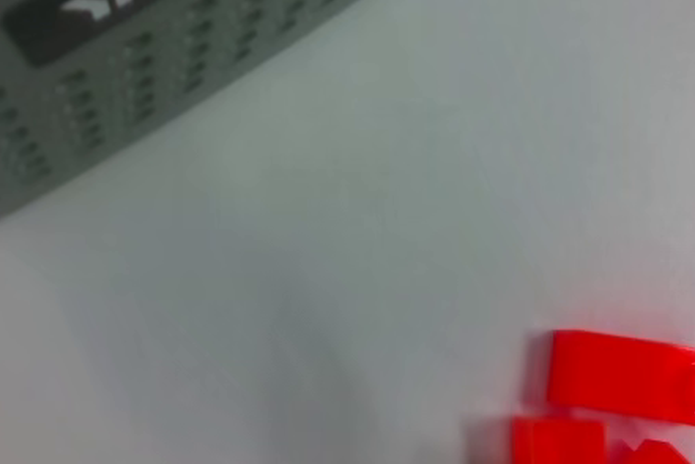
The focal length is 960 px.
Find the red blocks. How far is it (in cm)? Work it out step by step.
Location: (635, 379)
Opposite edges: (637, 416), (648, 340)
Span in pixels = sqrt((648 - 637)^2 + (416 - 340)^2) = 77 px
Actual span ≈ 1.5 cm
Depth = focal length * actual span / span in pixels = 960 * 1.5 / 77 = 18.7 cm
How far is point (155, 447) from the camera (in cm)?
19.8
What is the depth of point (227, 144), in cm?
21.0
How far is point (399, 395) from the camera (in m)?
0.205
